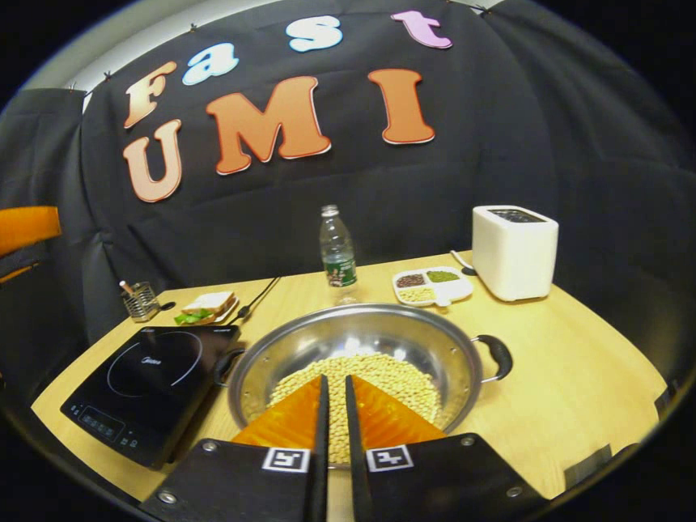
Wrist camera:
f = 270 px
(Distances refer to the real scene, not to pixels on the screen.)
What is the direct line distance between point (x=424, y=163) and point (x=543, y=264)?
19.2 inches
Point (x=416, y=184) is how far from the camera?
28.3 inches
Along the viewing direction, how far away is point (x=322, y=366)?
12.9 inches
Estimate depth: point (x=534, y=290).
14.6 inches
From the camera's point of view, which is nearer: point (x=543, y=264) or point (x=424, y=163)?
Point (x=543, y=264)
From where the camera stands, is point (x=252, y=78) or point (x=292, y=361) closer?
Point (x=292, y=361)
